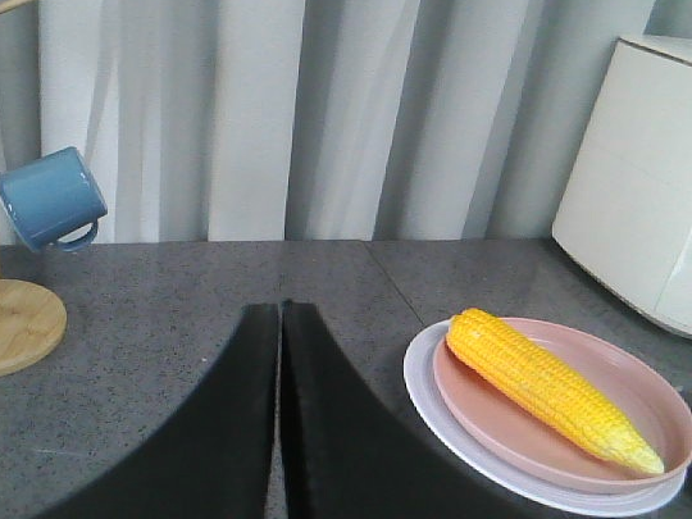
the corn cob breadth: 0.048 m
